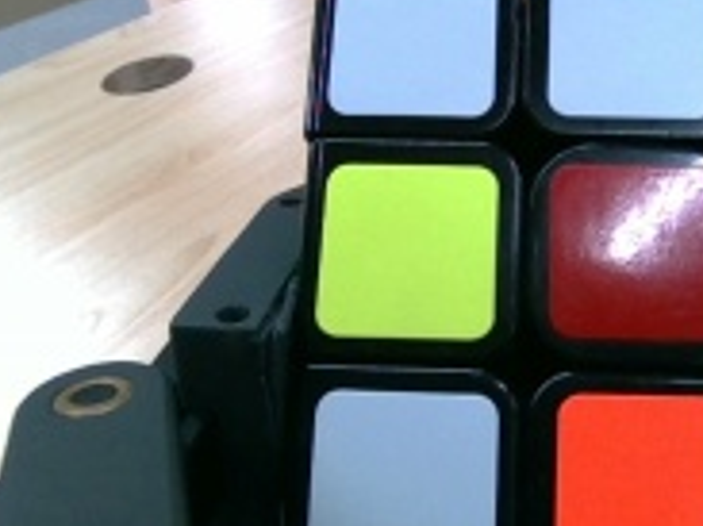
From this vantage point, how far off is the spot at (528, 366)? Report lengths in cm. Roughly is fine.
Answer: about 8 cm
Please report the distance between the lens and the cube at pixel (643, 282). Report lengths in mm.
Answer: about 71 mm
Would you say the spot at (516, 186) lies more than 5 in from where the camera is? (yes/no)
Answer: no
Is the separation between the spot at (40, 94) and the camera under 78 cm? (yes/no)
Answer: yes
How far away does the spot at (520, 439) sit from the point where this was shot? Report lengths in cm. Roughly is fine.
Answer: about 7 cm
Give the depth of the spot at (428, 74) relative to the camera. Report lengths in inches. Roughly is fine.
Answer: about 3 in
